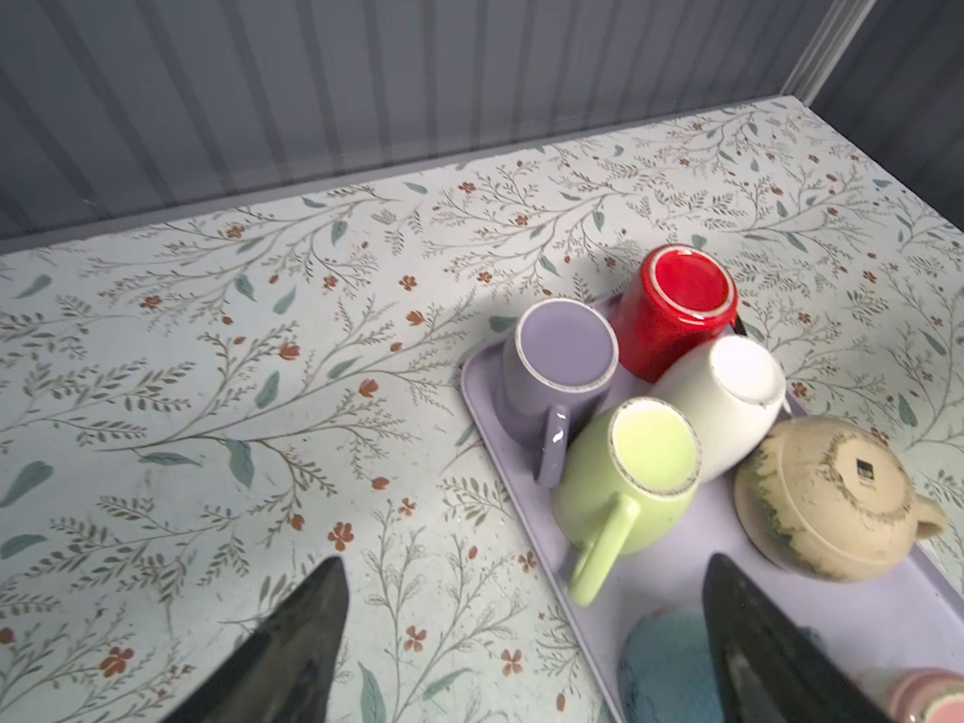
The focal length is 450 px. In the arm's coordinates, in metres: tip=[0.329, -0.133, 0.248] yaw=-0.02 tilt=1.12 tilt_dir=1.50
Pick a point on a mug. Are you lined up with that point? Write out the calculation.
Mug: at (623, 495)
Where the gripper would land if lowered vertically: (480, 652)
Gap right in the image: about 0.072 m
Gap up in the image: about 0.063 m
Image right, in the arm's axes = (cos(yaw), sin(yaw)) = (cos(-0.02), sin(-0.02)) = (1.000, -0.020)
Image up, in the arm's axes = (-sin(yaw), cos(yaw)) = (0.020, 1.000)
Move = gap right * image right + gap up * image up = 0.072 * (1.000, -0.020) + 0.063 * (0.020, 1.000) = (0.073, 0.062) m
Goal = tip + move = (0.329, -0.133) + (0.073, 0.062) = (0.402, -0.071) m
Distance to move = sqrt(0.073^2 + 0.062^2) = 0.096 m
Lined up (within 0.02 m)? 0.096 >= 0.02, so no
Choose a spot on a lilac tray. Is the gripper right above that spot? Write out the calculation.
Lilac tray: at (901, 619)
Where the gripper would land if lowered vertically: (480, 652)
Gap right in the image: about 0.305 m
Gap up in the image: about 0.018 m
Image right, in the arm's axes = (cos(yaw), sin(yaw)) = (cos(-0.02), sin(-0.02)) = (1.000, -0.020)
Image up, in the arm's axes = (-sin(yaw), cos(yaw)) = (0.020, 1.000)
Move = gap right * image right + gap up * image up = 0.305 * (1.000, -0.020) + 0.018 * (0.020, 1.000) = (0.305, 0.012) m
Goal = tip + move = (0.329, -0.133) + (0.305, 0.012) = (0.634, -0.121) m
Distance to move = sqrt(0.305^2 + 0.012^2) = 0.305 m
Lined up (within 0.02 m)? 0.305 >= 0.02, so no
